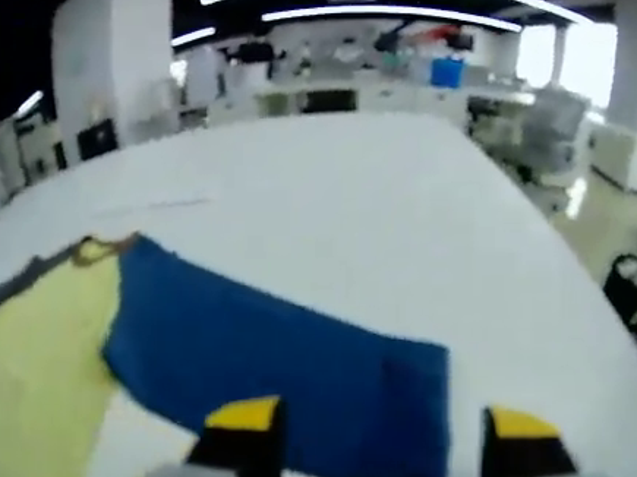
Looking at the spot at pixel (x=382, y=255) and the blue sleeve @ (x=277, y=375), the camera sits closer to the blue sleeve @ (x=277, y=375).
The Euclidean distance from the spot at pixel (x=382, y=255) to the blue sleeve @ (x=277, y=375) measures 0.15m.
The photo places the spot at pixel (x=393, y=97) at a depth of 2.07m.
